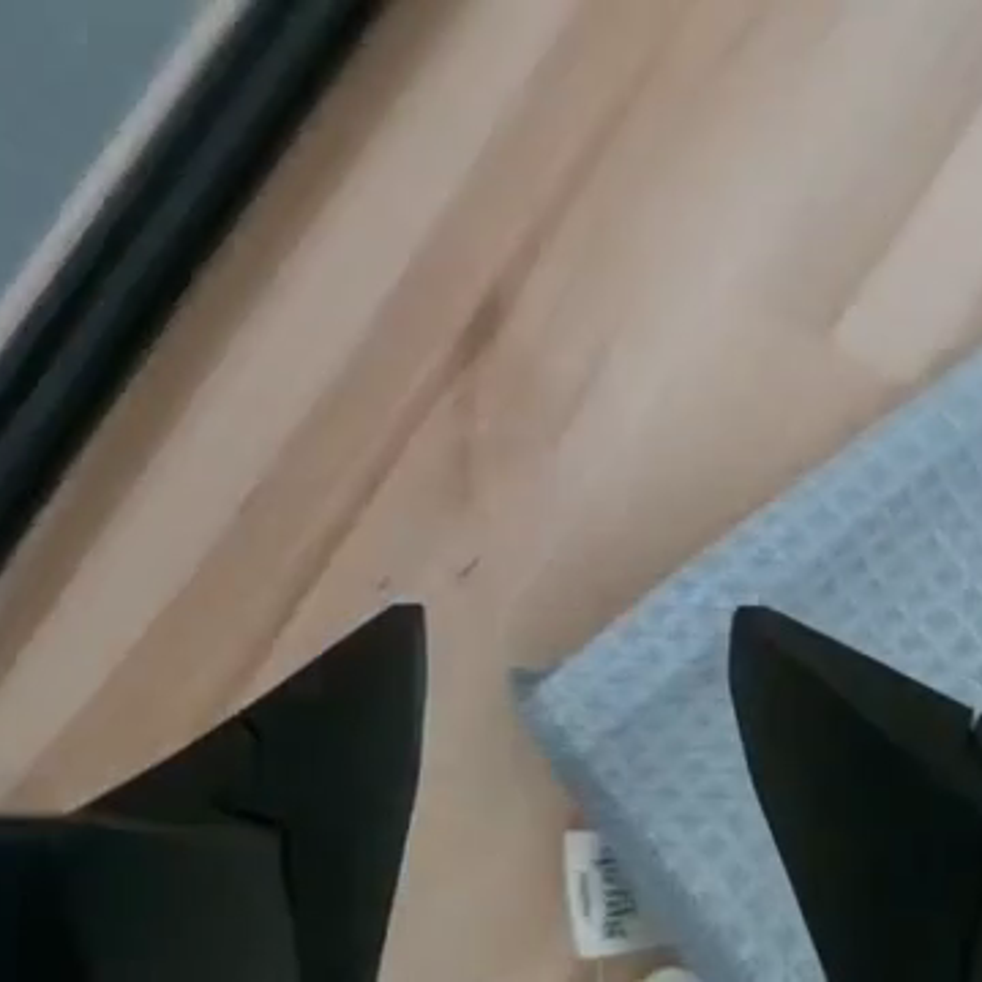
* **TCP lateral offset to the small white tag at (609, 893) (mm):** right by 12
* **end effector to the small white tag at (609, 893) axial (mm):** 53
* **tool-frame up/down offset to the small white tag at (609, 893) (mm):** down by 89
